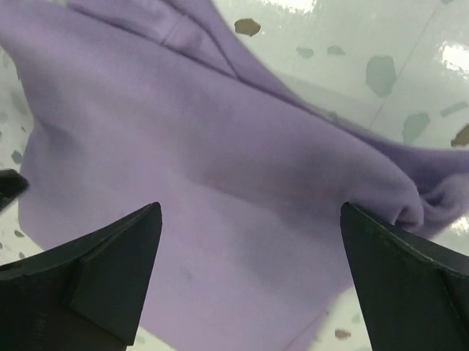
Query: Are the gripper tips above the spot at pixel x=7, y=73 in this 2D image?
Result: no
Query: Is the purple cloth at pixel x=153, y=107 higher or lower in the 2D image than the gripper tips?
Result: higher
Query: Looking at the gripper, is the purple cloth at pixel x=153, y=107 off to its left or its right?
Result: left
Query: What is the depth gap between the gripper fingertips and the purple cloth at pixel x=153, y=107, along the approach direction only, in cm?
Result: 4.4
